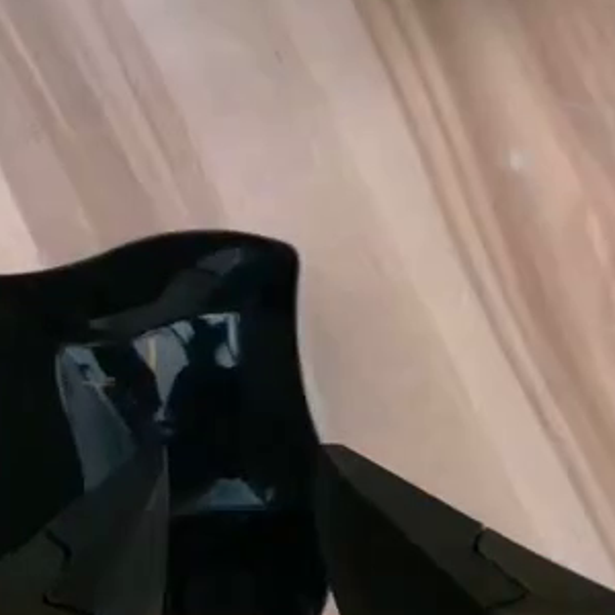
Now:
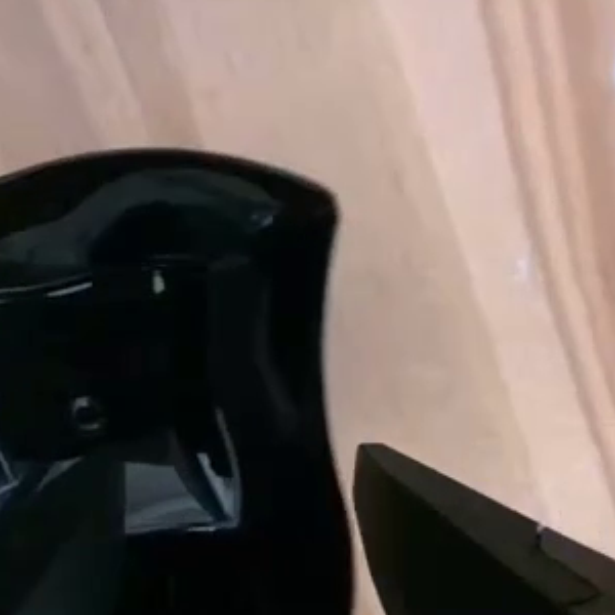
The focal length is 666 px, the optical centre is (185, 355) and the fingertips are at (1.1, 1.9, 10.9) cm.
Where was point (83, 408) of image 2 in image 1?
[161, 417]
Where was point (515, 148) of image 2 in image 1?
[448, 218]
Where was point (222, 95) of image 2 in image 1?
[246, 204]
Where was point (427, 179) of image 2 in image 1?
[387, 244]
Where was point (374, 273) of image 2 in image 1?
[357, 310]
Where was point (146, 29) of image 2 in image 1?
[192, 165]
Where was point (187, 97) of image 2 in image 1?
[221, 206]
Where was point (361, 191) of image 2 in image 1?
[340, 256]
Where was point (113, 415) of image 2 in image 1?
[181, 421]
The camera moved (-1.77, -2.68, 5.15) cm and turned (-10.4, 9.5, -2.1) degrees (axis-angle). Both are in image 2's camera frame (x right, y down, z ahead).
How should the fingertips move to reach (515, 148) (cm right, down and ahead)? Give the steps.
In image 1: (448, 218)
Lens distortion: small
Corrected for the turn = (448, 218) rotated by (10.4, -9.5, 2.1) degrees = (344, 104)
Disparity in x = 344 - 515 = -171 px
Pixels from centre = 344 - 185 = 159 px
Depth = (focal length * move right - pixels from centre * move ahead) / disparity = (666 * (-1.77) - 159 * 5.15) / (-171) = (-1178.82 - 818.85) / (-171) = -1997.67 / (-171) = 11.7 cm
Right of the camera = (x - centre x) * depth / focal length = (515 - 185) * 11.7 / 666 = 5.8 cm
Down from the camera = (y - centre y) * depth / focal length = (148 - 355) * 11.7 / 666 = -3.6 cm
From the fingertips = (right, down, depth) - fingertips = (5.8, -3.6, 11.7) - (1.1, 1.9, 10.9) = (4.7, -5.5, 0.8) cm
Between the fingers? no
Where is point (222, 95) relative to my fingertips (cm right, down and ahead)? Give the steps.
In image 1: (246, 204)
Lens distortion: small
Corrected for the turn = (246, 204) rotated by (10.4, -9.5, 2.1) degrees = (144, 71)
Disparity in x = 144 - 222 = -78 px
Pixels from centre = 144 - 185 = -41 px
Depth = (focal length * move right - pixels from centre * move ahead) / disparity = (666 * (-1.77) - (-41) * 5.15) / (-78) = (-1178.82 - (-211.15)) / (-78) = -967.67 / (-78) = 12.4 cm
Right of the camera = (x - centre x) * depth / focal length = (222 - 185) * 12.4 / 666 = 0.7 cm
Down from the camera = (y - centre y) * depth / focal length = (95 - 355) * 12.4 / 666 = -4.8 cm
From the fingertips = (right, down, depth) - fingertips = (0.7, -4.8, 12.4) - (1.1, 1.9, 10.9) = (-0.4, -6.7, 1.5) cm
Between the fingers? no
